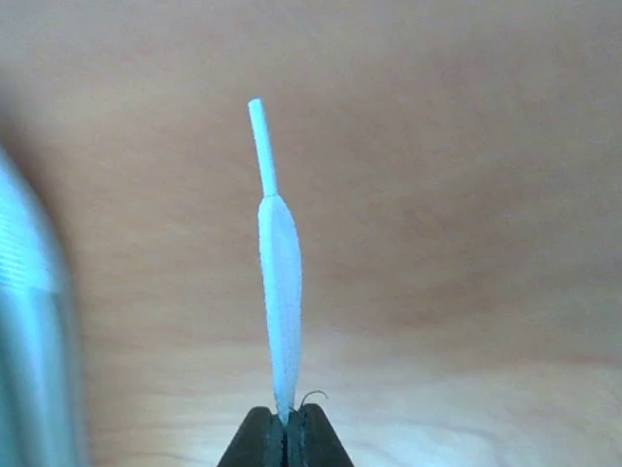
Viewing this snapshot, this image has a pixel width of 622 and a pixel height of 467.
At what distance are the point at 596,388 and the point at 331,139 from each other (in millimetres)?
98

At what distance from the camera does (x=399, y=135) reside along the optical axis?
0.494 ft

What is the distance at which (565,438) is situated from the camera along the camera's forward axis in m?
0.139

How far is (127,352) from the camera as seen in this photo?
0.169 metres

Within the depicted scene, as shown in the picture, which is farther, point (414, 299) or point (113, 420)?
point (113, 420)

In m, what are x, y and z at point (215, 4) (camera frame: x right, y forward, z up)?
(-0.030, 0.164, 0.072)

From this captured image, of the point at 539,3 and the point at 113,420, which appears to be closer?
the point at 539,3

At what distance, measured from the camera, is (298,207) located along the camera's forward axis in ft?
0.515

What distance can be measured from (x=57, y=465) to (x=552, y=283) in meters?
0.159

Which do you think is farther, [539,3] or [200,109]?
[200,109]

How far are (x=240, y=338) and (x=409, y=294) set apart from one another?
0.176 feet

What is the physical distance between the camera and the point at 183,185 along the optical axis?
6.51 inches

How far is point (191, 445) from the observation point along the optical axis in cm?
16.3

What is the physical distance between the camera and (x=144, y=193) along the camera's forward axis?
0.168m

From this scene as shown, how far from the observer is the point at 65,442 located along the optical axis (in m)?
0.164

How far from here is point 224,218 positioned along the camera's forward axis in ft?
0.531

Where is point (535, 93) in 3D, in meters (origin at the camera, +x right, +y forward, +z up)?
(0.060, 0.143, 0.037)

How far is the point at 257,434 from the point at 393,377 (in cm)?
8.1

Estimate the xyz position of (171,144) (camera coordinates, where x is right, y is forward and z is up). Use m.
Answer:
(-0.045, 0.166, 0.029)

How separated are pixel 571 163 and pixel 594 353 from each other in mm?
50

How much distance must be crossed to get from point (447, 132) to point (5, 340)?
0.476ft
